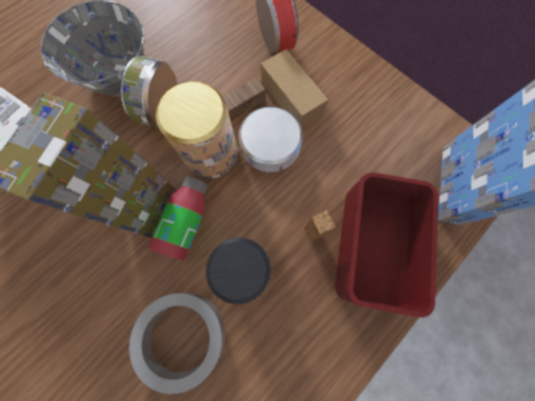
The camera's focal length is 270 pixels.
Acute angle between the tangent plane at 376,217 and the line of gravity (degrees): 90°
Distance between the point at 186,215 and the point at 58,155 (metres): 0.16 meters
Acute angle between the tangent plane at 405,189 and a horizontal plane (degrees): 90°
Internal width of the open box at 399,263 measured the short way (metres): 0.08 meters
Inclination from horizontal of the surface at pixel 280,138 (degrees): 0°
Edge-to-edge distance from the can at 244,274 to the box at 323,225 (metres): 0.06 meters
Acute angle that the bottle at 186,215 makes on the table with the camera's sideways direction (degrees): 71°
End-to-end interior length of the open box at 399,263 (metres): 0.14 meters
